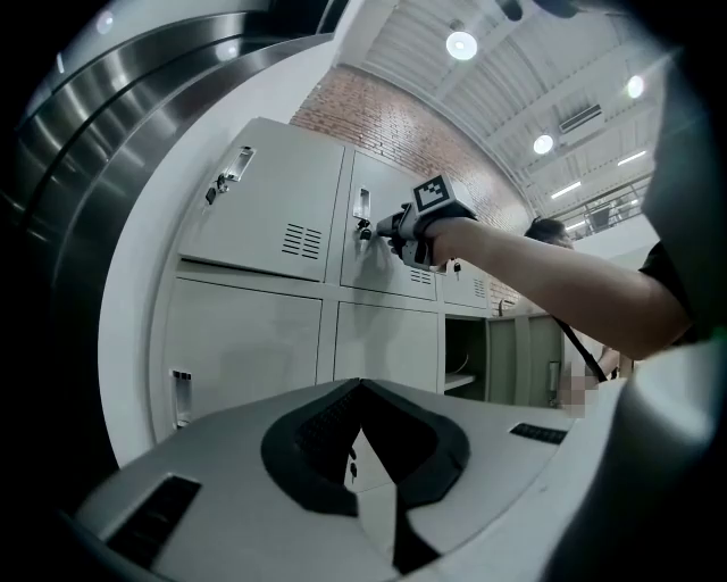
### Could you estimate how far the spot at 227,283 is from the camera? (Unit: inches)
Approximately 9.3in

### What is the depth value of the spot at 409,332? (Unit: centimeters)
Approximately 37.7cm

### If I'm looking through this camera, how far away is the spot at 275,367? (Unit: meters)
Approximately 0.242m

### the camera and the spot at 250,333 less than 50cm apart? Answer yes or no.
Yes

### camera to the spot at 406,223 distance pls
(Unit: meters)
Approximately 0.260m

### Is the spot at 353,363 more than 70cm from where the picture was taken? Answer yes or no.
No

